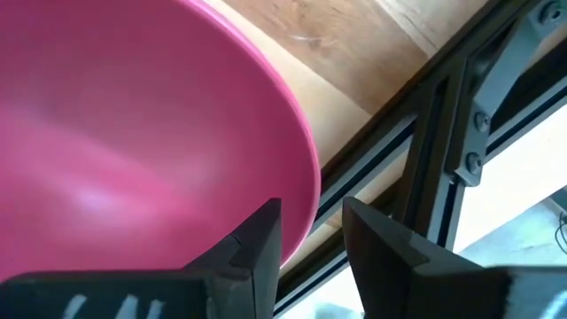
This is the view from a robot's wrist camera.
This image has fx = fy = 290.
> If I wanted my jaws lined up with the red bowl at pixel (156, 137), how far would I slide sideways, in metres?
0.085 to the left
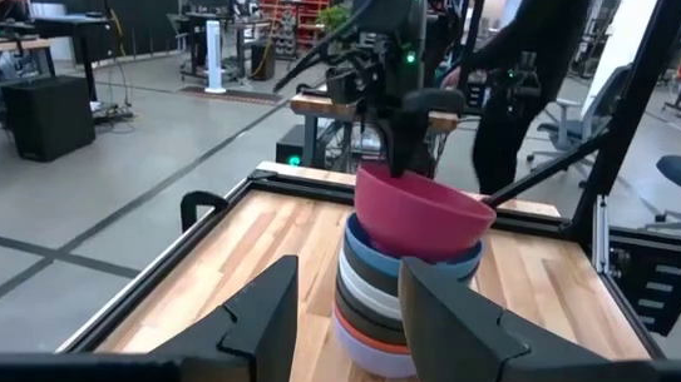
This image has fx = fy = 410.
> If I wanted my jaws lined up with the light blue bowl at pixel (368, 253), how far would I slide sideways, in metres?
0.038 to the right
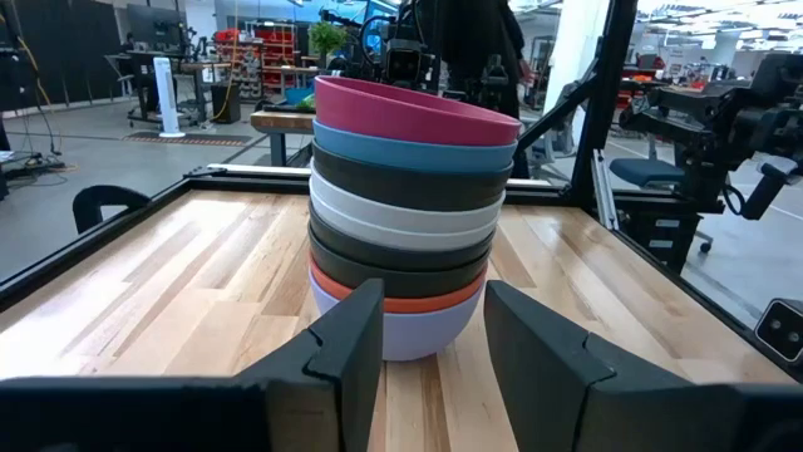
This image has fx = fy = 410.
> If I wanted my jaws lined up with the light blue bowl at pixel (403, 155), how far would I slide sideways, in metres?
0.011 to the left
